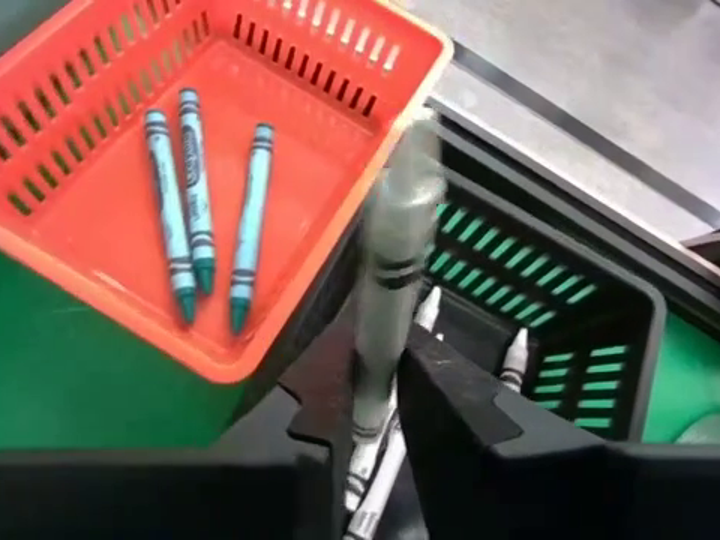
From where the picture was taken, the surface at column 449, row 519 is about 7.5 centimeters away.
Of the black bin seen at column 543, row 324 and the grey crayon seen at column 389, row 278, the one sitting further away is the black bin.
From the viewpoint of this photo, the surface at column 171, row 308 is 17.9 centimeters away.
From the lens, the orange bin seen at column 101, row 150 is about 19.0 centimeters away.
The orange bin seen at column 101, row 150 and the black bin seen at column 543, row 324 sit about 19.2 centimeters from each other.
